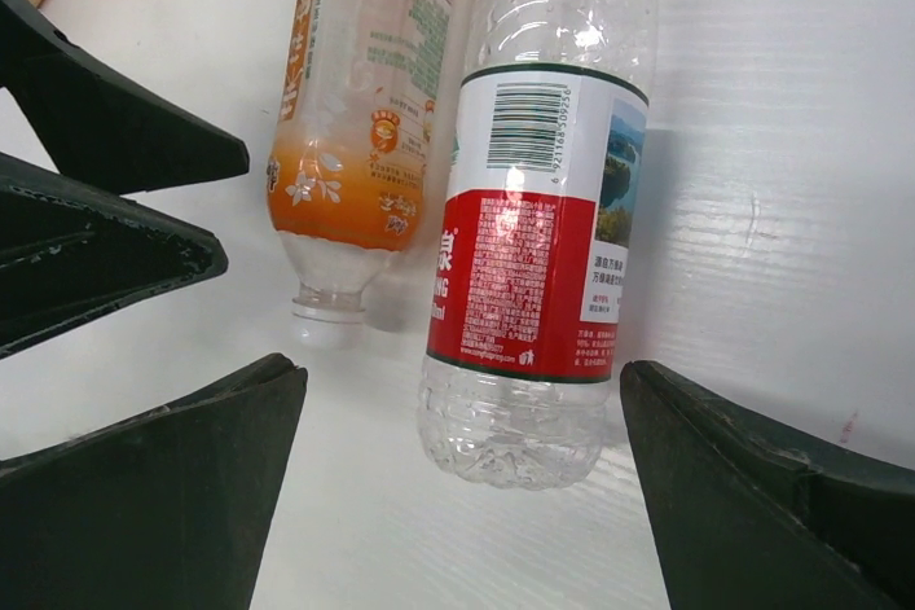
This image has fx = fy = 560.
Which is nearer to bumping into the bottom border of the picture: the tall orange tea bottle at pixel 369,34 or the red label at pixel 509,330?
the red label

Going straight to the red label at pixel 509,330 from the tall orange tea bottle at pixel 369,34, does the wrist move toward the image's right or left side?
right

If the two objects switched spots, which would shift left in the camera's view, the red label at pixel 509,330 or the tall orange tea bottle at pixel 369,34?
the red label

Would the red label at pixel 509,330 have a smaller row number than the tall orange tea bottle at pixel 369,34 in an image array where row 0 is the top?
no

